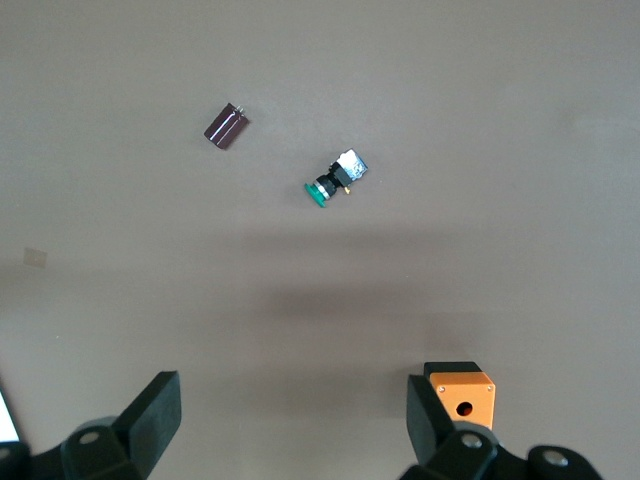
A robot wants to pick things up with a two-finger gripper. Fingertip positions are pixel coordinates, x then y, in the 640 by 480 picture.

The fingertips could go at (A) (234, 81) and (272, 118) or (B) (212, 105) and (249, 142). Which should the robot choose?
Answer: B

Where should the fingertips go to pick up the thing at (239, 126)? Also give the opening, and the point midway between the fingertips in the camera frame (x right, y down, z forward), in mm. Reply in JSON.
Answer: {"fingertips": [[212, 113], [243, 141]], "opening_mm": 51, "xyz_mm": [-120, -145, 492]}

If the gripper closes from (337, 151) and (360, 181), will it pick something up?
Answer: Yes

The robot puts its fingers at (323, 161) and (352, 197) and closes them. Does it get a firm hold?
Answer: Yes

